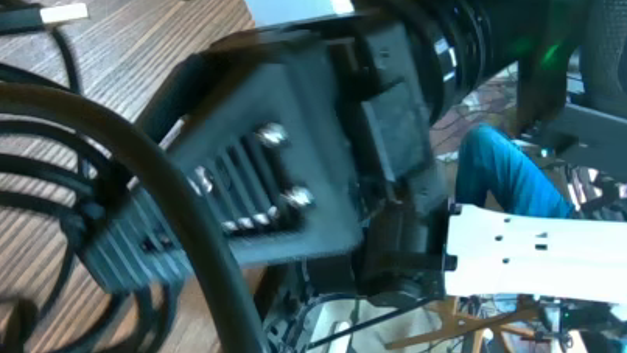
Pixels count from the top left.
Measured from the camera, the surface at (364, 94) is 14cm away.
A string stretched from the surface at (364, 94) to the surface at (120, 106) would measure 27cm.
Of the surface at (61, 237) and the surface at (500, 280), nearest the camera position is the surface at (61, 237).
